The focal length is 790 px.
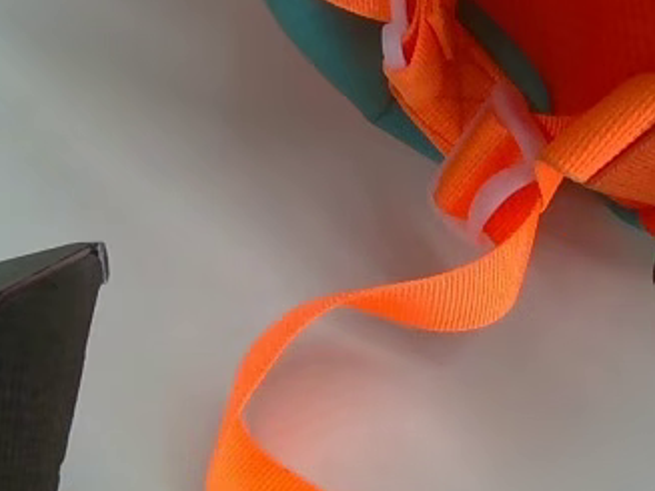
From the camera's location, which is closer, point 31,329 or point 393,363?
point 31,329

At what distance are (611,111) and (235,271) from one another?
0.088 m

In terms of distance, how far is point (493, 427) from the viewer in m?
0.160

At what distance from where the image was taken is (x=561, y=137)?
0.451 ft

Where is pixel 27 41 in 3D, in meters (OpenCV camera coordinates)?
(-0.084, -0.057, 0.218)

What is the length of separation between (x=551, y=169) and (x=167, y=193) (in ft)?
0.312

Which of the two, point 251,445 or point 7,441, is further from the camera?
point 251,445

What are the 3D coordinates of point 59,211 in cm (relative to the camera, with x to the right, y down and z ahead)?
(-6.5, -0.8, 19.1)

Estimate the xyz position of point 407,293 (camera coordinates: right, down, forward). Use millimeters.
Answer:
(16, 9, 153)

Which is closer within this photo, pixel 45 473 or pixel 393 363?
pixel 45 473

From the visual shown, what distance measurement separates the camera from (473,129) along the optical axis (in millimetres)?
150

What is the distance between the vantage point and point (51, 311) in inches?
3.38

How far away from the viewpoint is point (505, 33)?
16.5cm

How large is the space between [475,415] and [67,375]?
0.311 ft

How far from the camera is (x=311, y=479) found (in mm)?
158

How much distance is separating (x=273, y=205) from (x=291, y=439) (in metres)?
0.057

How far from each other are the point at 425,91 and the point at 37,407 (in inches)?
3.96

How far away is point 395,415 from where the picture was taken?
0.533 ft

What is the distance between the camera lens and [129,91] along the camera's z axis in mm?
208

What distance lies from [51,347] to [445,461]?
0.096 meters

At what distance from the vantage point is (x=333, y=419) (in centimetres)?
16.2
